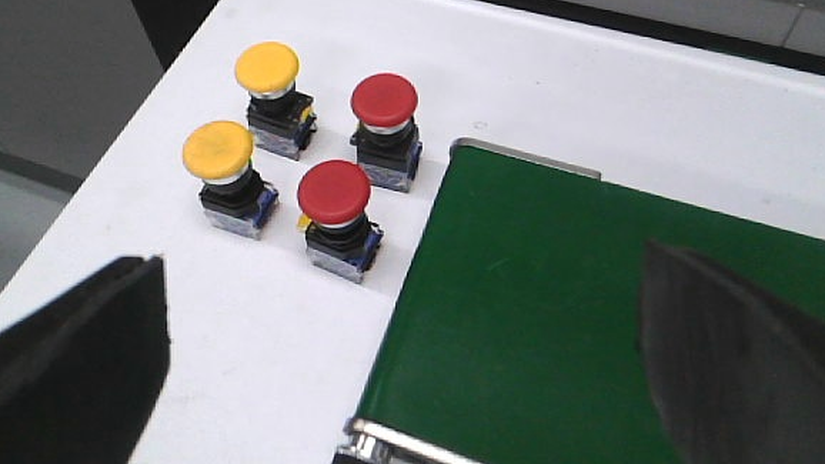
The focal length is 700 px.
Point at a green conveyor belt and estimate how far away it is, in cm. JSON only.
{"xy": [508, 363], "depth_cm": 31.3}
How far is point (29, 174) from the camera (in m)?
1.340
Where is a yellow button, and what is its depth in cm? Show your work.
Position in the image: (220, 146)
Edge pixels: (183, 150), (251, 150)
Size in the image = 251 - 183 = 68 px
Physical size ≈ 3.7 cm
Depth = focal length · physical size / size in the image = 700 · 3.7 / 68 = 38.1 cm
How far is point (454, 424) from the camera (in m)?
0.298
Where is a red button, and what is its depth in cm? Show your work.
Position in the image: (334, 189)
Edge pixels: (299, 192), (370, 192)
Size in the image = 370 - 299 = 71 px
Physical size ≈ 3.7 cm
Depth = focal length · physical size / size in the image = 700 · 3.7 / 71 = 36.5 cm
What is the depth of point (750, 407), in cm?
8.1
